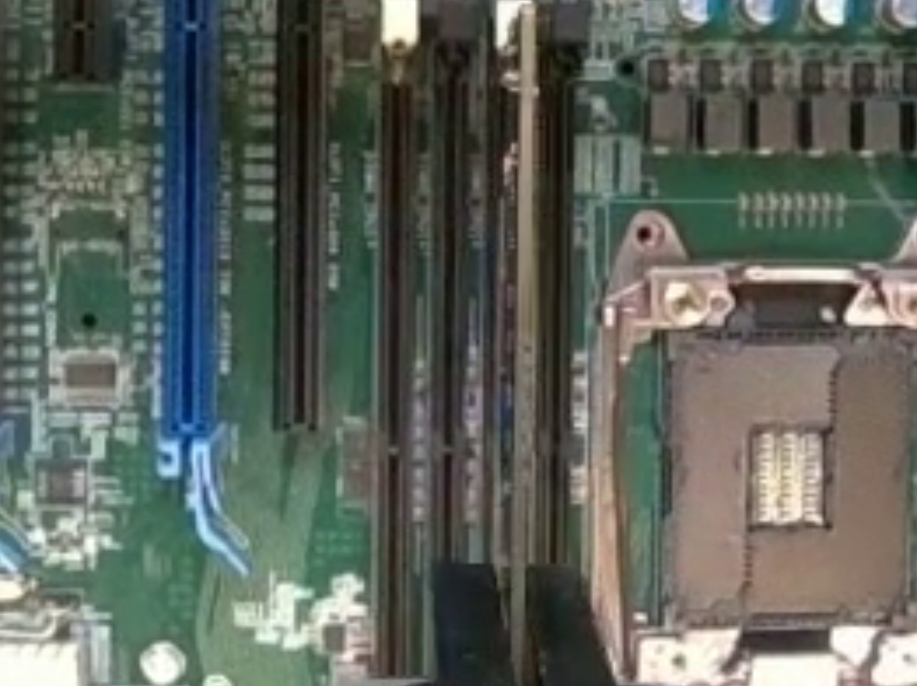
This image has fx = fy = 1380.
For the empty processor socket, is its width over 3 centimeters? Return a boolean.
true
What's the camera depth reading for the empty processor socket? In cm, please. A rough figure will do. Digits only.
27
